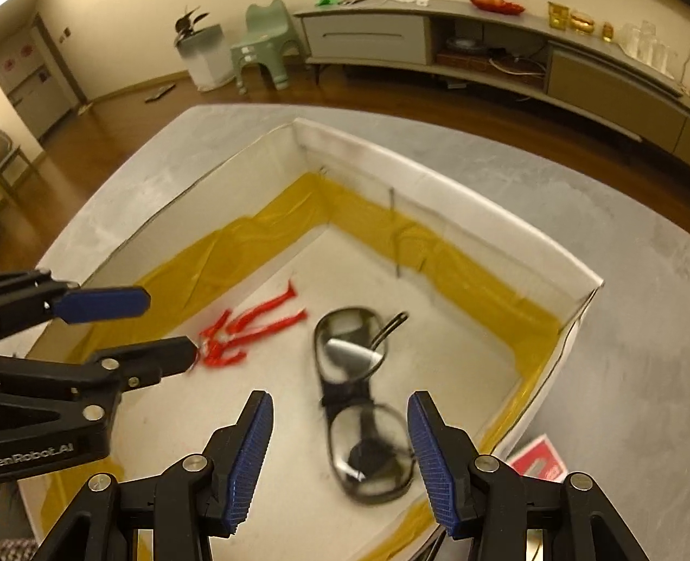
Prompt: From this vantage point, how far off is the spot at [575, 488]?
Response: About 5.6cm

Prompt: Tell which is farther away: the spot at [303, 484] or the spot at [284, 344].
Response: The spot at [284, 344]

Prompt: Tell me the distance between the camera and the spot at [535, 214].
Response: About 29.4cm

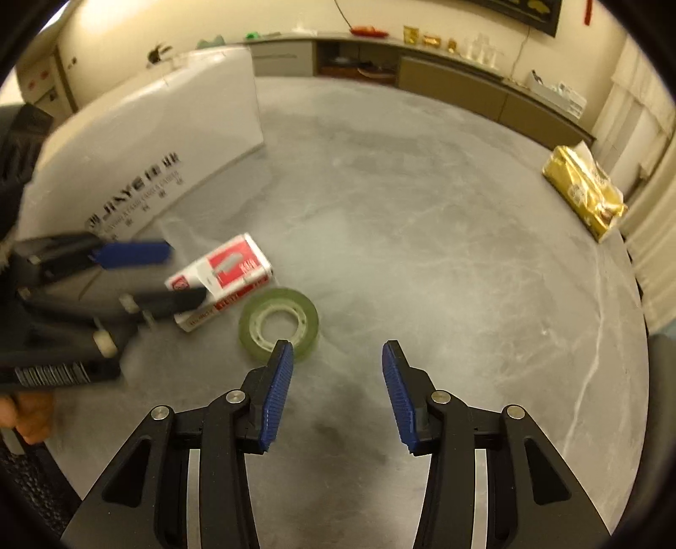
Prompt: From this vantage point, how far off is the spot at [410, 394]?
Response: About 7.8cm

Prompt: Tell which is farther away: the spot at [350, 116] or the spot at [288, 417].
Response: The spot at [350, 116]

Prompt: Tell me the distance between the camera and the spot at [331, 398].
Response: About 14.1cm

